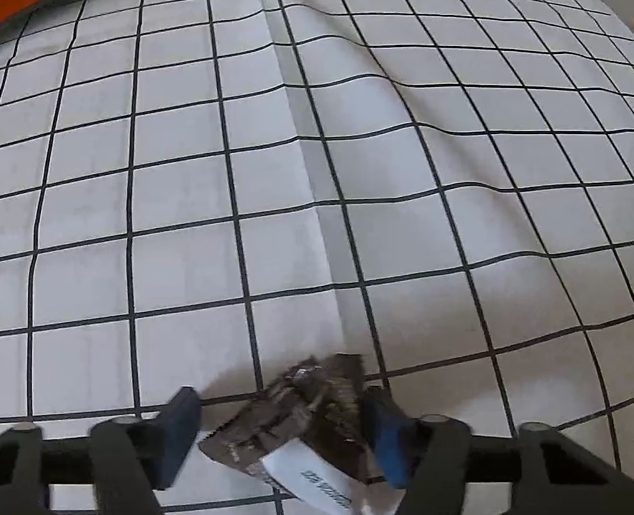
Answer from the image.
Operator: Quick check: how far is the point at (378, 43) from the point at (545, 486), in cm?
Robot: 25.8 cm
Operator: What's the as-the-crow-flies distance from the point at (3, 494) to the point at (465, 225), in cm?
Robot: 19.3 cm
Operator: Distance of the point at (545, 486) from the lens, in cm?
Robot: 6.8 cm
Operator: Let me know the depth of the point at (3, 494). (in cm)
Robot: 5.7 cm
Operator: What is the distance between the point at (202, 466) and the point at (462, 463), measured point to point, in cm?
Robot: 10.2 cm
Operator: Depth ordering question: the point at (465, 225) in front of the point at (462, 463) relative to the camera?
Robot: no
Operator: Which would the camera see as farther away: the point at (148, 399) or the point at (378, 43)?
Robot: the point at (378, 43)
